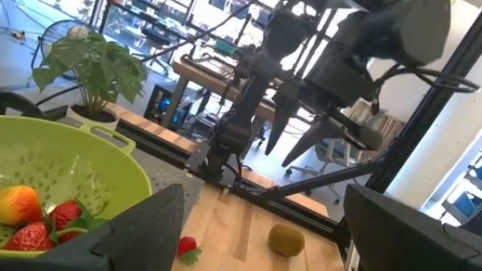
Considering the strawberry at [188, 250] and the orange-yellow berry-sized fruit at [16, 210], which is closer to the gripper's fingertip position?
orange-yellow berry-sized fruit
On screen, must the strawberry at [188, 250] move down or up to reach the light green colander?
up
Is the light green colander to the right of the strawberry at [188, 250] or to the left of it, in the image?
left
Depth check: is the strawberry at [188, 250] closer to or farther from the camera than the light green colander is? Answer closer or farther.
farther
